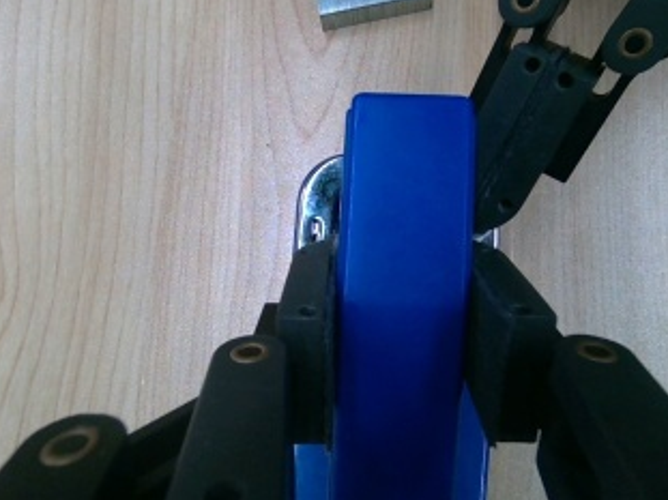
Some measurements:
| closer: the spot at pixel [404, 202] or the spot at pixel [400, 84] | the spot at pixel [404, 202] |
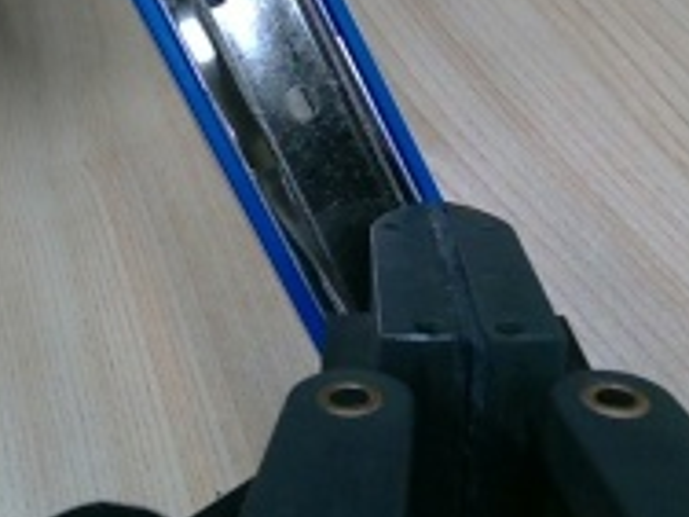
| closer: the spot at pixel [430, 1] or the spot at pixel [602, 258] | the spot at pixel [602, 258] |
